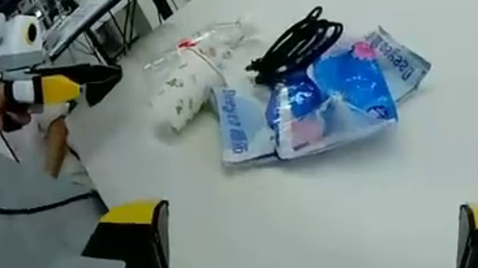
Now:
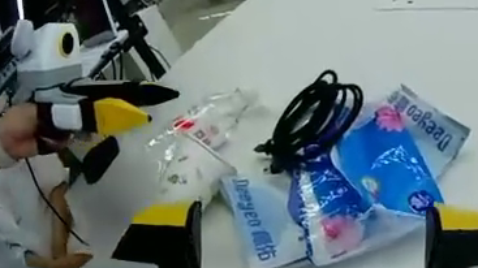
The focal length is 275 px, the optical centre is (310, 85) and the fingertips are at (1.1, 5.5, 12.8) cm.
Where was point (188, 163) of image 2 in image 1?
[186, 70]
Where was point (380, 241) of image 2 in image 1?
[339, 140]
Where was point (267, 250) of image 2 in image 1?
[241, 146]
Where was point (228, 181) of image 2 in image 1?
[218, 90]
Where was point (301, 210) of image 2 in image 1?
[276, 115]
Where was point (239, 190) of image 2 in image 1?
[226, 98]
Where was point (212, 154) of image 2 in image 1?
[209, 64]
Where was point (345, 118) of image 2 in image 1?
[323, 43]
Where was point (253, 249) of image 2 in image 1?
[229, 143]
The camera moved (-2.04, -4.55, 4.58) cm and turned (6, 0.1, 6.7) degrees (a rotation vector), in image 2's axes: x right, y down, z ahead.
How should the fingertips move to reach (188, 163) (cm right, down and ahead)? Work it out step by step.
Match in image 1: (186, 70)
Lens distortion: too large to triangulate
Depth by eye ~ 23.3 cm
Right of the camera ~ -11.5 cm
Down from the camera ~ 7.3 cm
From the fingertips = (right, down, depth) - fingertips = (-11.5, 7.3, 23.3) - (1.1, 5.5, 12.8) = (-12.6, 1.8, 10.5) cm
Between the fingers? no
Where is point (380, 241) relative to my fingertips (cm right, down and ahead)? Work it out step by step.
Match in image 1: (339, 140)
Lens distortion: too large to triangulate
Depth by eye ~ 16.7 cm
Right of the camera ~ 5.0 cm
Down from the camera ~ 11.0 cm
From the fingertips = (right, down, depth) - fingertips = (5.0, 11.0, 16.7) - (1.1, 5.5, 12.8) = (3.9, 5.5, 3.9) cm
Between the fingers? no
